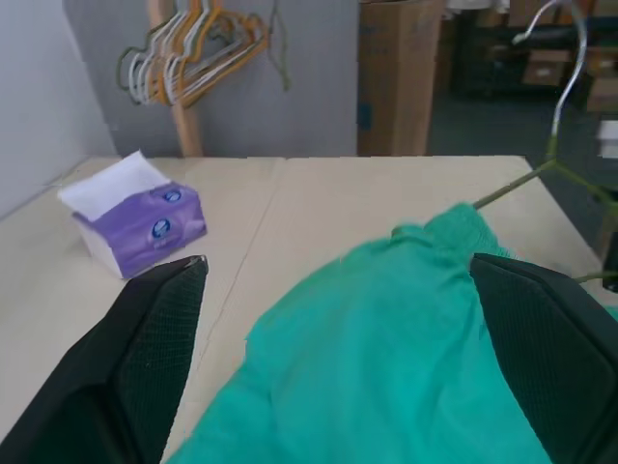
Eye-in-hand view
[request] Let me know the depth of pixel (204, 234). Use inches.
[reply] Somewhere near 19.2 inches.
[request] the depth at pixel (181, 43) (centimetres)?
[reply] Its depth is about 55.1 centimetres.
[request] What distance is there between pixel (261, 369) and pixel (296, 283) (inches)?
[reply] It's about 4.9 inches.
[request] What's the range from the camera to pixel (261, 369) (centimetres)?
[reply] The camera is 28.1 centimetres from pixel (261, 369).
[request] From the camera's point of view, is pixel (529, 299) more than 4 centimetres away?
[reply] Yes.
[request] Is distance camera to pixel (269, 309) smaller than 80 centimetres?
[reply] Yes.
